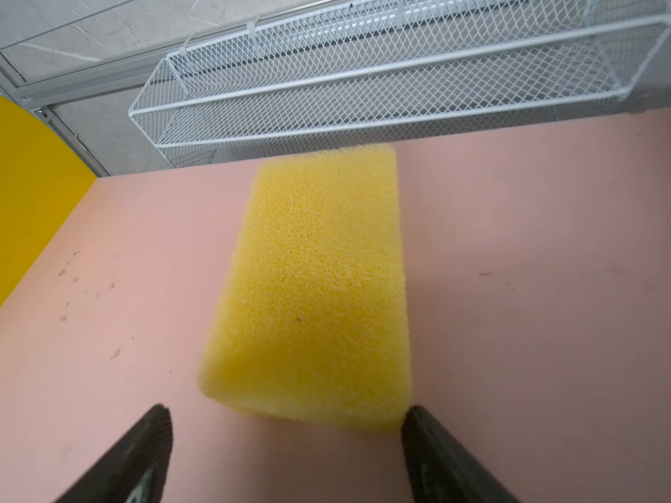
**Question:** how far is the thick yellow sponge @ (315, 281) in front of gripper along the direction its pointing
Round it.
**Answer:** Approximately 3 cm.

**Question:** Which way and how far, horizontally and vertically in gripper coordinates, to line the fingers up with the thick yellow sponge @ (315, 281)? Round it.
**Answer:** 1 cm to the right / 3 cm up.

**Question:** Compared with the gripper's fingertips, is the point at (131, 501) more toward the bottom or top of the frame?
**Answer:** Bottom.

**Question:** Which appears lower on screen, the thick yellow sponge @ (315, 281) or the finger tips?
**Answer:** The finger tips.

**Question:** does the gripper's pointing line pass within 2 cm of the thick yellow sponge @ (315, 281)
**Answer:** No.

